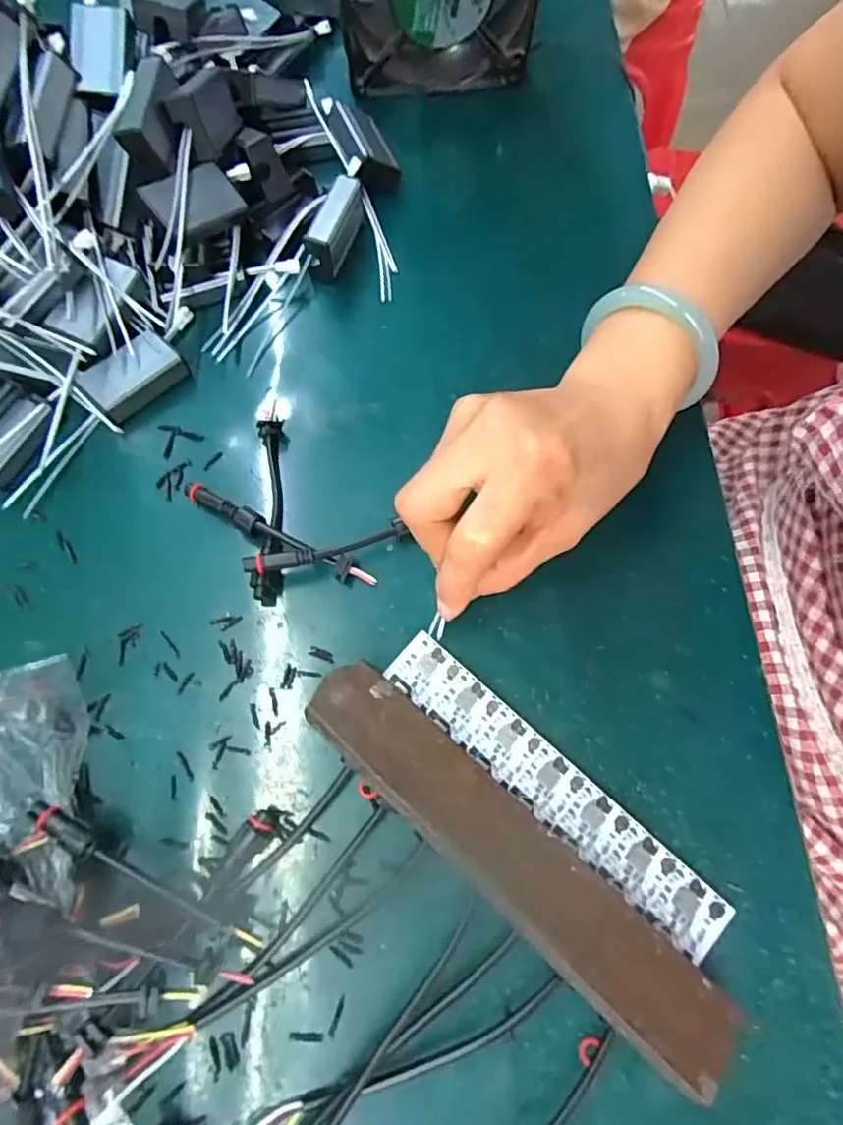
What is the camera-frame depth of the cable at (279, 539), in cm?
28.4
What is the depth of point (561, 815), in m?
0.251
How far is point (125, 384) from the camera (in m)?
0.298
